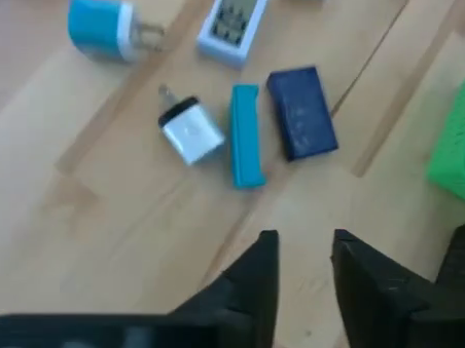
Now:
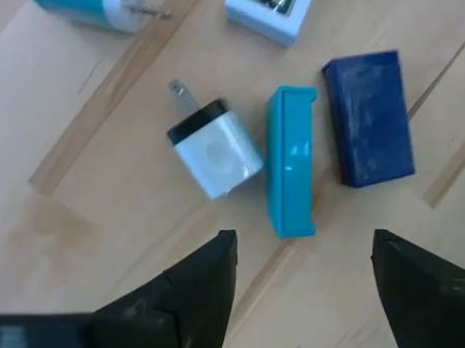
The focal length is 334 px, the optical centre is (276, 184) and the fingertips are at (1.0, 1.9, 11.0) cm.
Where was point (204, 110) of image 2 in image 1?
[182, 101]
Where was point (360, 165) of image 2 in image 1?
[297, 142]
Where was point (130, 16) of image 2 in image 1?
[133, 50]
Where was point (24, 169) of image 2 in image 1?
[52, 157]
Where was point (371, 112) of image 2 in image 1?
[301, 105]
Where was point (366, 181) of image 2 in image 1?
[302, 153]
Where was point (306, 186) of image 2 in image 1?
[255, 149]
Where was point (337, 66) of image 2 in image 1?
[274, 76]
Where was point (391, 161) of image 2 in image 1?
[319, 138]
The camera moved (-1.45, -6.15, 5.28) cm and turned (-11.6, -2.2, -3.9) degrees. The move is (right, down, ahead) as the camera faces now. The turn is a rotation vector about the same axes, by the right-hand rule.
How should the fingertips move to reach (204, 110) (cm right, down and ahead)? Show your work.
In image 1: (182, 101)
Lens distortion: small
With the camera's turn undone = (182, 101) rotated by (11.6, 2.2, 3.9) degrees = (198, 19)
Parallax in y = 19 - 110 = -91 px
Pixels from centre = 19 - 184 = -165 px
Depth = (focal length · move down - pixels from centre · move ahead) / parallax = (334 · (-6.15) - (-165) · 5.28) / (-91) = (-2054.1 - (-871.2)) / (-91) = -1182.9 / (-91) = 13.0 cm
Right of the camera = (x - centre x) · depth / focal length = (204 - 276) · 13.0 / 334 = -2.8 cm
Down from the camera = (y - centre y) · depth / focal length = (110 - 184) · 13.0 / 334 = -2.9 cm
From the fingertips = (right, down, depth) - fingertips = (-2.8, -2.9, 13.0) - (1.0, 1.9, 11.0) = (-3.8, -4.8, 2.0) cm
Between the fingers? no
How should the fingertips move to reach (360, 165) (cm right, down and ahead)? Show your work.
In image 1: (297, 142)
Lens distortion: small
With the camera's turn undone = (297, 142) rotated by (11.6, 2.2, 3.9) degrees = (317, 72)
Parallax in y = 72 - 165 = -93 px
Pixels from centre = 72 - 184 = -112 px
Depth = (focal length · move down - pixels from centre · move ahead) / parallax = (334 · (-6.15) - (-112) · 5.28) / (-93) = (-2054.1 - (-591.36)) / (-93) = -1462.74 / (-93) = 15.7 cm
Right of the camera = (x - centre x) · depth / focal length = (360 - 276) · 15.7 / 334 = 3.9 cm
Down from the camera = (y - centre y) · depth / focal length = (165 - 184) · 15.7 / 334 = -0.9 cm
From the fingertips = (right, down, depth) - fingertips = (3.9, -0.9, 15.7) - (1.0, 1.9, 11.0) = (2.9, -2.8, 4.7) cm
Between the fingers? no
